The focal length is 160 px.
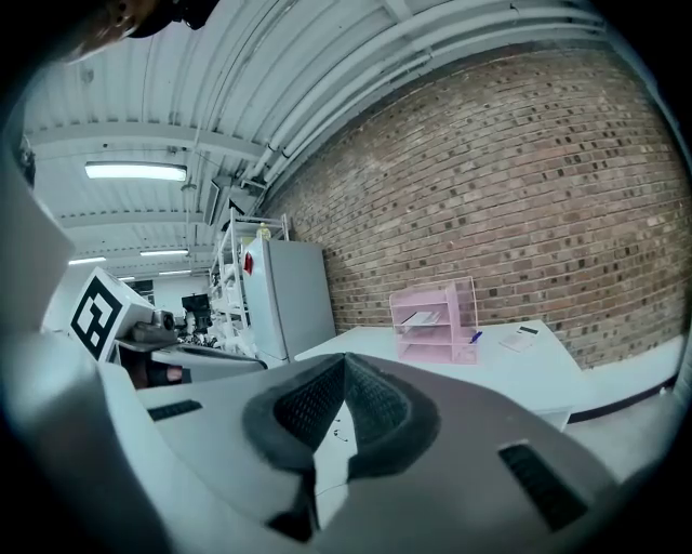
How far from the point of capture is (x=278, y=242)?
1093 mm

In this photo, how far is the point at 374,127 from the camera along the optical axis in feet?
3.350

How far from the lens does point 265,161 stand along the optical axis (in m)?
1.409

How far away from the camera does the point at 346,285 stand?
133.1 centimetres

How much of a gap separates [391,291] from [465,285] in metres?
0.458

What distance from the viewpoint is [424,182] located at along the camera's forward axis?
0.863m

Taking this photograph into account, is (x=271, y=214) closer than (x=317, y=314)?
No

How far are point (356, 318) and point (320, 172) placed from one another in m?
1.401

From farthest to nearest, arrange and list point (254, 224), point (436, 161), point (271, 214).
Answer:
point (271, 214), point (254, 224), point (436, 161)

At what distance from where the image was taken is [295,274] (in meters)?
1.164

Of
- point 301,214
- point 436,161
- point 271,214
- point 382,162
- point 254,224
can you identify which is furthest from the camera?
point 271,214

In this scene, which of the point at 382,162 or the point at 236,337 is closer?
the point at 382,162

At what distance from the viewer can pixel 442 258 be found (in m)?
0.848

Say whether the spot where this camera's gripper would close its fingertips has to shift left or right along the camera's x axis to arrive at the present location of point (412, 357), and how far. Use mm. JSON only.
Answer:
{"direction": "right", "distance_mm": 295}

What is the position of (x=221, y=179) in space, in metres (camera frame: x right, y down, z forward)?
(-1.639, -1.260, 1.694)

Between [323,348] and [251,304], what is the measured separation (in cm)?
71.0

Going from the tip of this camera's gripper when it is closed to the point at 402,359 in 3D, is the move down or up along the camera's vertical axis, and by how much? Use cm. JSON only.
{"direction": "down", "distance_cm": 31.2}

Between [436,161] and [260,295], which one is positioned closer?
[436,161]

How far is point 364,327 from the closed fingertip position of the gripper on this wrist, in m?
1.187

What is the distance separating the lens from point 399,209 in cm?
99.0

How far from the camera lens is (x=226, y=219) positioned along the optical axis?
2399 millimetres

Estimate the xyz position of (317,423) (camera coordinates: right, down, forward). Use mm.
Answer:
(-14, 80, 68)

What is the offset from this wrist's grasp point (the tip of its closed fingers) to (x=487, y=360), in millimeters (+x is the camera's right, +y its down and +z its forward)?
(512, 256, 320)

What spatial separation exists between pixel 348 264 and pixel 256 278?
27.58 inches

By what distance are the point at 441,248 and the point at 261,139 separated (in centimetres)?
216.8

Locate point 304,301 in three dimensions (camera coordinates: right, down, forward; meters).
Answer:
(-0.295, 0.206, 1.182)

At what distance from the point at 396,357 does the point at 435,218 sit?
0.782 m
